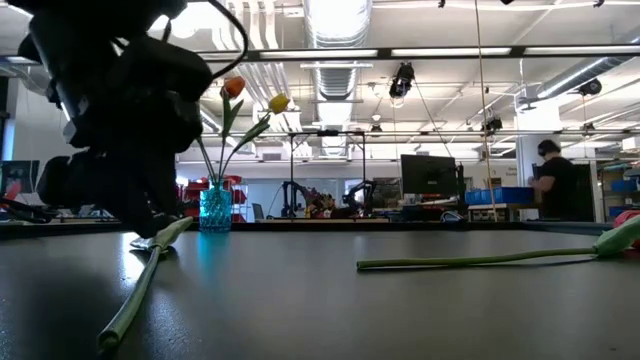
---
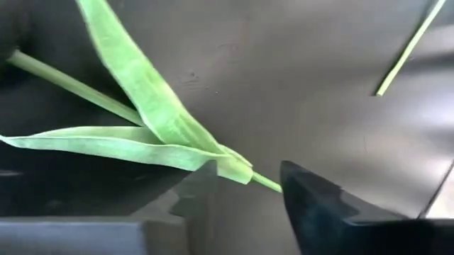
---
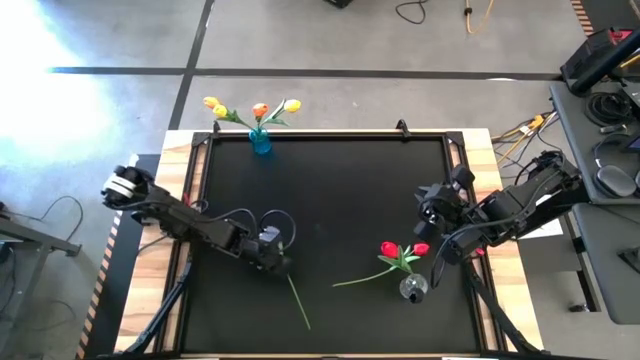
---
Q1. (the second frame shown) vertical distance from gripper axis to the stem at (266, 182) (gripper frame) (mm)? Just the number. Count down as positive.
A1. +27

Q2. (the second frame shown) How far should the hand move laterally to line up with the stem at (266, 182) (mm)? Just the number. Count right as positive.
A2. +14

